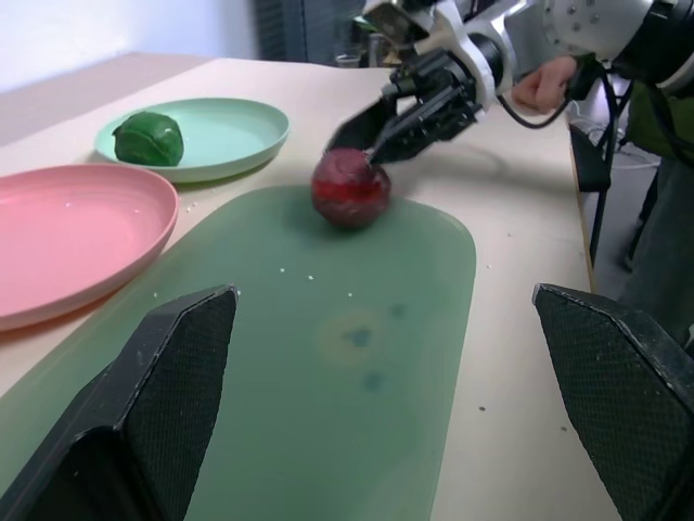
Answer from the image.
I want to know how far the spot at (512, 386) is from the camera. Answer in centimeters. I'd say 22cm.
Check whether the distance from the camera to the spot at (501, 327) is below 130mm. no
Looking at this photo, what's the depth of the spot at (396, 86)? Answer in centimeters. That's 32cm.
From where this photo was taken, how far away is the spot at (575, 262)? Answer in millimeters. The camera is 296mm from the spot at (575, 262).
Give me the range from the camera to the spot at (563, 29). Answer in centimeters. Its depth is about 31cm.
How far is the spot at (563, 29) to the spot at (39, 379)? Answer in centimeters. My estimate is 40cm.
